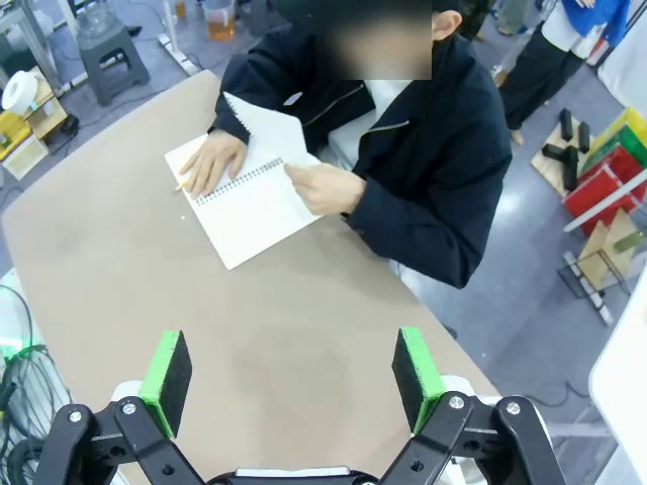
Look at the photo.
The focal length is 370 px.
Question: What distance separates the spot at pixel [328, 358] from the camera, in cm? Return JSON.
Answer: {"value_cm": 57.8}

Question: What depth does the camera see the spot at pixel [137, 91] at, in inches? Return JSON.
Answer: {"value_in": 70.0}

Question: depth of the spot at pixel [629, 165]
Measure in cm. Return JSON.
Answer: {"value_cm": 150.4}

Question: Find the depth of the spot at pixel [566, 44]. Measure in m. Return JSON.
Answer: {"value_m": 1.129}

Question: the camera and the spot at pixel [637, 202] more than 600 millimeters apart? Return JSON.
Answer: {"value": true}

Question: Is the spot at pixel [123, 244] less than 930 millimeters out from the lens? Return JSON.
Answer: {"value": true}

